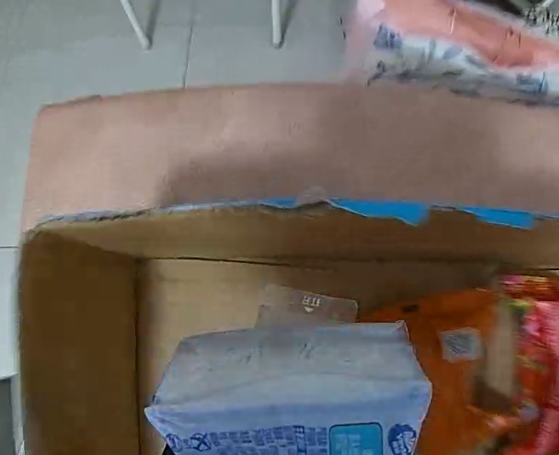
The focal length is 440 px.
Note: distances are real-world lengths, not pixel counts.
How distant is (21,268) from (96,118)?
0.152 m

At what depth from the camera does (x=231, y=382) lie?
86 mm

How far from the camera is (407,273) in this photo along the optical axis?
0.717 feet

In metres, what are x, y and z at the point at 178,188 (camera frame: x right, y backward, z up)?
(-0.057, -0.246, 0.023)

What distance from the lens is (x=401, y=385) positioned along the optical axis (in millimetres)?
79

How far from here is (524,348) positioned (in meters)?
0.202

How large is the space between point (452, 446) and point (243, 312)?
124 millimetres

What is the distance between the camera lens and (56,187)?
248mm

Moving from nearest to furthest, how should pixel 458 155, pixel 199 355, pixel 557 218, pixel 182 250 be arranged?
pixel 199 355, pixel 557 218, pixel 182 250, pixel 458 155

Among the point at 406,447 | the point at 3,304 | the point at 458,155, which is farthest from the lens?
the point at 3,304

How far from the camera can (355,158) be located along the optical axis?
0.803ft

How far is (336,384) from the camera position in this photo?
81 millimetres

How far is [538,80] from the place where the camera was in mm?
635

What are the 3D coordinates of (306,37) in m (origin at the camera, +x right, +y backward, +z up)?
(0.063, -0.992, 0.459)

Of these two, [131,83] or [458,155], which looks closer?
[458,155]

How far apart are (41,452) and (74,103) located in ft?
0.702

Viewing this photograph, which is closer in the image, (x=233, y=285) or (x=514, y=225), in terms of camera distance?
(x=514, y=225)

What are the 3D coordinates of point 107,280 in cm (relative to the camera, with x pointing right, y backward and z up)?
(-7.9, -19.1, -2.2)

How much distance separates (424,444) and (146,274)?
0.532 feet

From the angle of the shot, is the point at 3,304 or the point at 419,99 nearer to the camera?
the point at 419,99

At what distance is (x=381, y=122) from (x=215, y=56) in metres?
0.846

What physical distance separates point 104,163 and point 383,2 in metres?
0.566

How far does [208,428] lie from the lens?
3.20 inches
